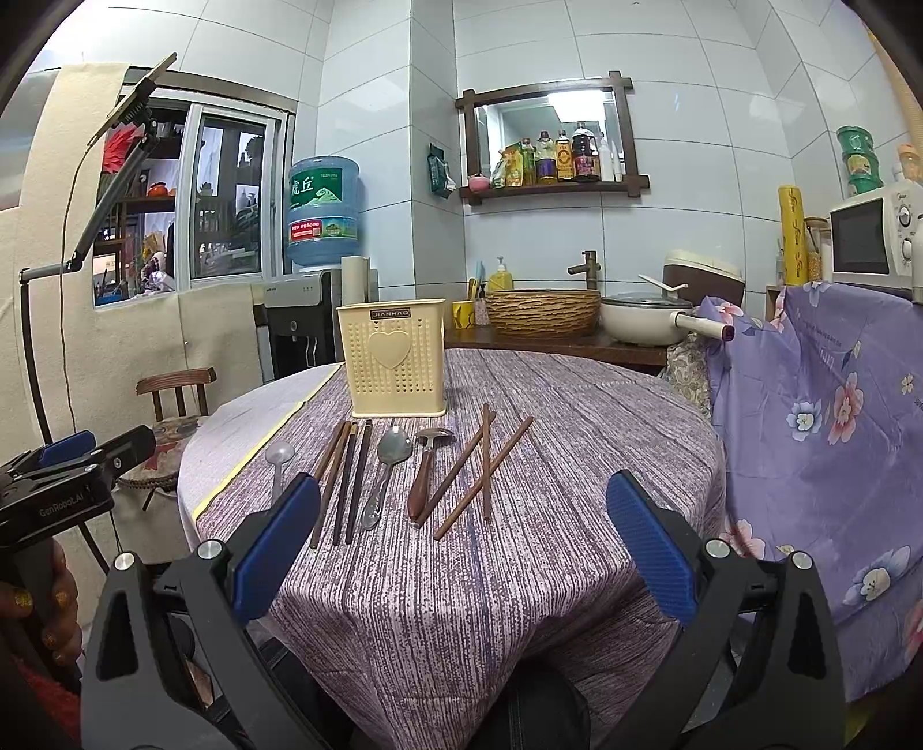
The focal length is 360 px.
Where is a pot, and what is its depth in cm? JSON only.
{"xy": [642, 318], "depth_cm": 82.1}
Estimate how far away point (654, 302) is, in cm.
82.8
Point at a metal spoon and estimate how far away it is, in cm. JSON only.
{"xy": [396, 446], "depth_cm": 35.8}
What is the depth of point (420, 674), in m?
0.162
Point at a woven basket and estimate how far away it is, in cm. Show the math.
Pixel: (536, 313)
Edges: (543, 290), (543, 336)
Span in pixels = 336 - 290 = 46 px
Physical span ~ 13.4 cm
Depth = focal length * physical span / span in pixels = 360 * 13.4 / 46 = 104.9 cm
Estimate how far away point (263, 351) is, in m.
1.157
